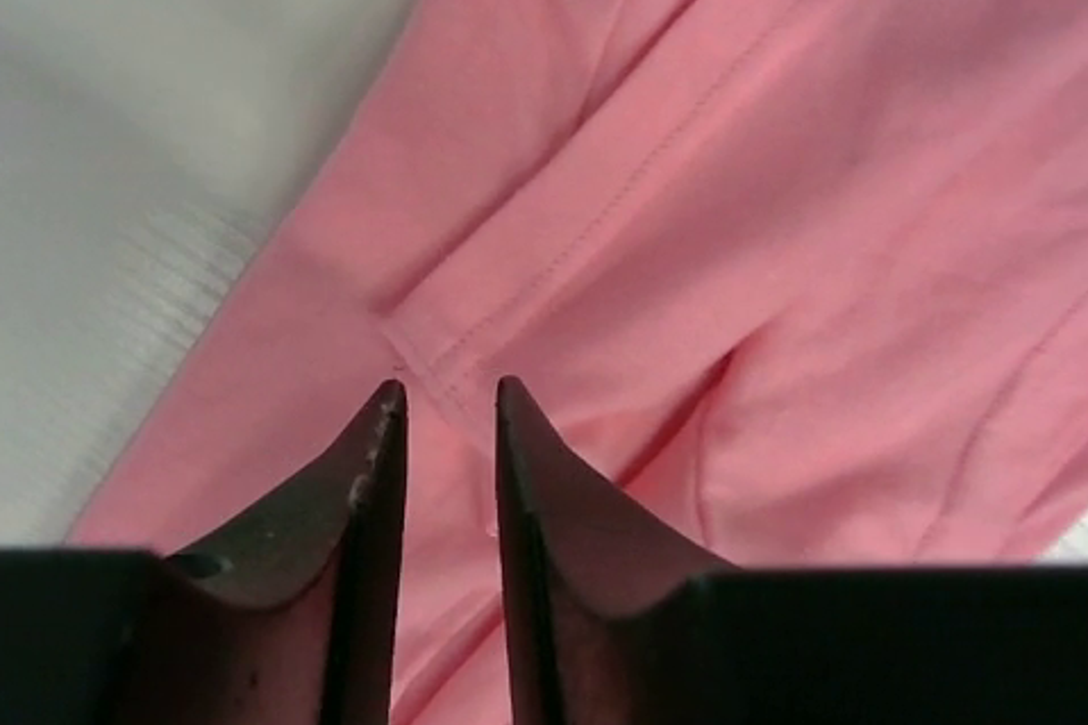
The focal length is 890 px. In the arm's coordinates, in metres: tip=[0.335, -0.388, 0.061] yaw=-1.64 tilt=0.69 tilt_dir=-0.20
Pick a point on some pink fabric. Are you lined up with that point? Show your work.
Pink fabric: pixel (755, 139)
Where the gripper would land if lowered straight down: (424, 333)
Gap right in the picture ≈ 0.069 m
Gap up in the picture ≈ 0.040 m
Picture right, in the arm's axes = (cos(yaw), sin(yaw)) = (cos(-1.64), sin(-1.64)) = (-0.069, -0.998)
Picture up, in the arm's axes = (-sin(yaw), cos(yaw)) = (0.998, -0.069)
Move = gap right · picture right + gap up · picture up = 0.069 · (-0.069, -0.998) + 0.040 · (0.998, -0.069) = (0.035, -0.072) m
New position = tip + move = (0.335, -0.388) + (0.035, -0.072) = (0.370, -0.460) m
Distance to move = √(0.035² + (-0.072)²) = 0.080 m
Lined up (within 0.02 m)? 0.080 ≥ 0.02, so no
